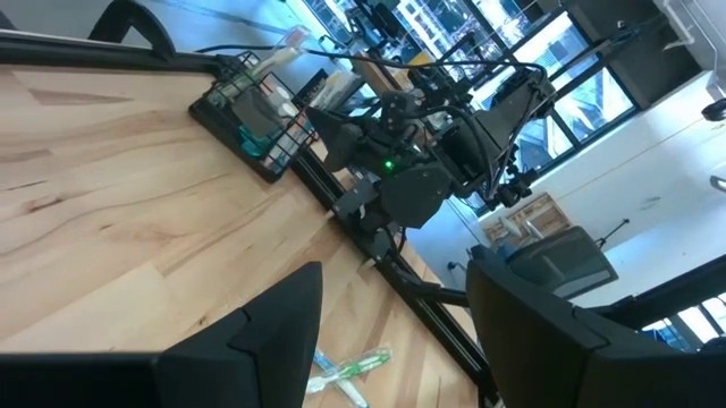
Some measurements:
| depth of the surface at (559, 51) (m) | 3.96 |
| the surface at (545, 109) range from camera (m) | 0.55 |
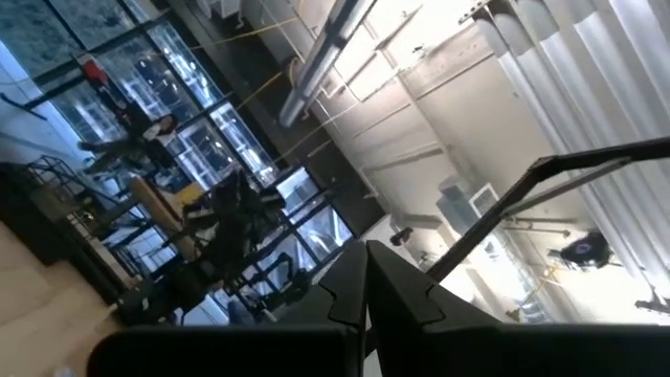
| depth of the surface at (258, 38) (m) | 3.99 |
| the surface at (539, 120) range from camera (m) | 1.56 |
